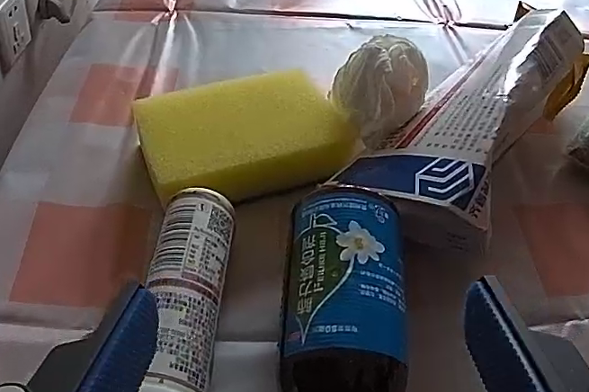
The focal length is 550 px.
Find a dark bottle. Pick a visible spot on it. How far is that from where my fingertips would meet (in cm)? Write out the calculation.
Where the fingertips would meet: pixel (309, 288), depth: about 13.1 cm
Dark bottle: pixel (343, 306), depth: about 16.3 cm
Ahead = object depth - fingertip depth = 16.3 - 13.1 = 3.2 cm
Right of the fingertips: about 1.0 cm
Down from the fingertips: about 1.4 cm
Straight-line distance = sqrt(ahead^2 + right^2 + down^2) = sqrt(3.2^2 + 1.0^2 + 1.4^2) = 3.6 cm
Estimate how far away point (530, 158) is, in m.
0.288
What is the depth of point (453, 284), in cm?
22.3
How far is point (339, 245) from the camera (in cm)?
18.0
